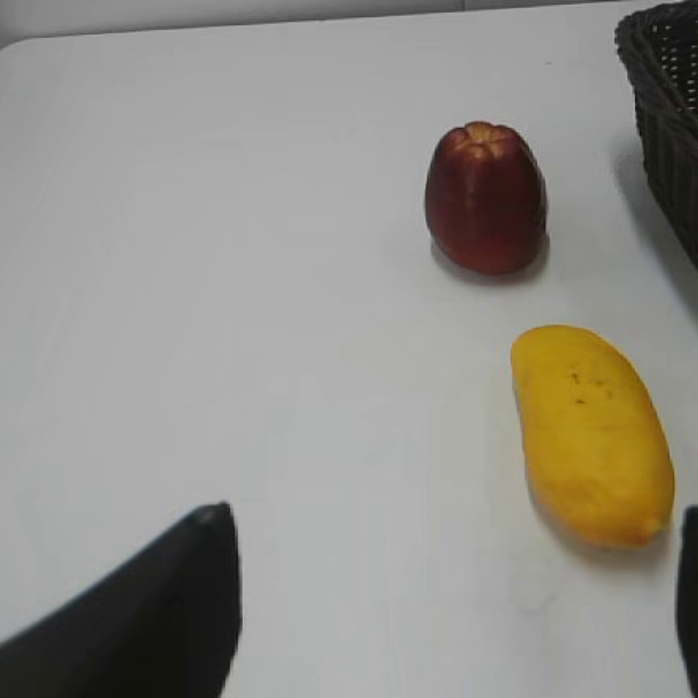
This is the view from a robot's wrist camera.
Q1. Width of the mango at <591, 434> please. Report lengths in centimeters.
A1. Somewhere near 6.3 cm.

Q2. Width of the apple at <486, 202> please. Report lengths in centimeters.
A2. Somewhere near 7.2 cm.

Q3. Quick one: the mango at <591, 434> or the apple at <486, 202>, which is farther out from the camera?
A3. That would be the apple.

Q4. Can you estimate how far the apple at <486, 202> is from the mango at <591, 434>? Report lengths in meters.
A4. Around 0.167 m.

